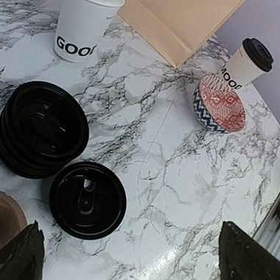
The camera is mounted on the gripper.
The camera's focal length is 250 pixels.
- Would you say the black lids at (44,128) is left or right of the gripper? Tell me briefly.
- From what I can see, left.
- Distance the end effector must still advance to draw level with the black lids at (44,128)? Tell me briefly.
- The black lids at (44,128): 6 in.
